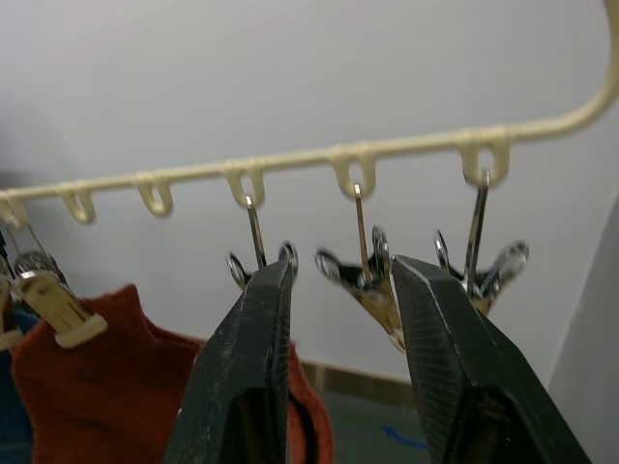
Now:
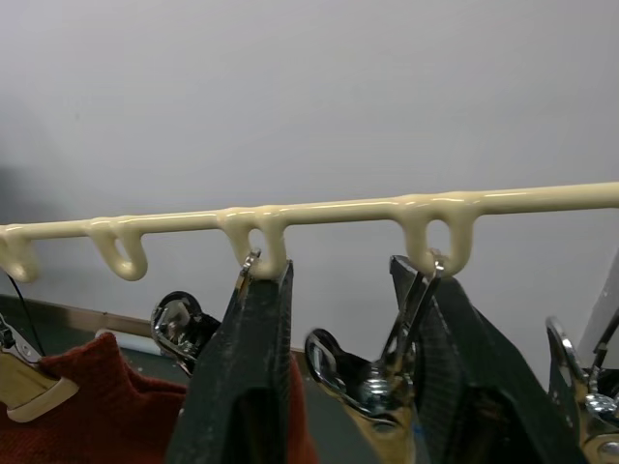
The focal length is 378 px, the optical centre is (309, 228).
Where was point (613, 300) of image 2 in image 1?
[589, 315]
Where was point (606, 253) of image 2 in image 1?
[583, 270]
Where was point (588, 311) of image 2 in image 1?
[567, 326]
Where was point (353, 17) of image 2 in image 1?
[347, 43]
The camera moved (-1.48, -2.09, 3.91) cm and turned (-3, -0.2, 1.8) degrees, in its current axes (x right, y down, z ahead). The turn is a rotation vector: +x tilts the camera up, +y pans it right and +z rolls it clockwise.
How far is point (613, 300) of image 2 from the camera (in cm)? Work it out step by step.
Same point in image 1: (589, 315)
Lens distortion: too large to triangulate
Depth by eye ≈ 72.9 cm
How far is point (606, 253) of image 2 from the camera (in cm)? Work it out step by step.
Same point in image 1: (583, 270)
Lens distortion: too large to triangulate
Depth by eye ≈ 72.6 cm
